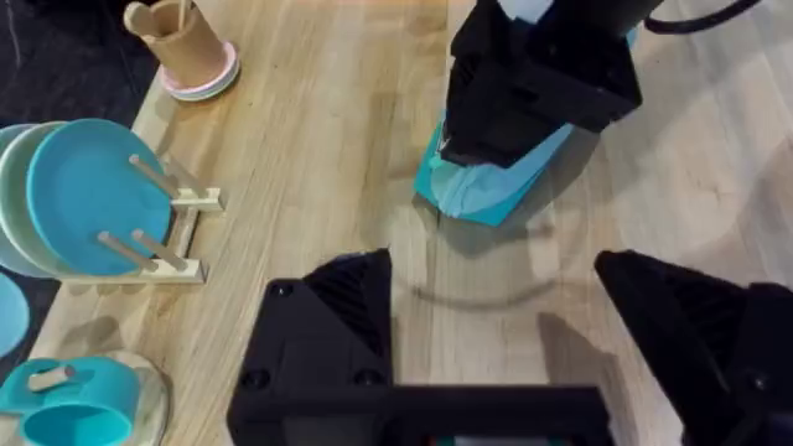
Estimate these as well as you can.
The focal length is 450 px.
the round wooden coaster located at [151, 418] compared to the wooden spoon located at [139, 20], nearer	The round wooden coaster.
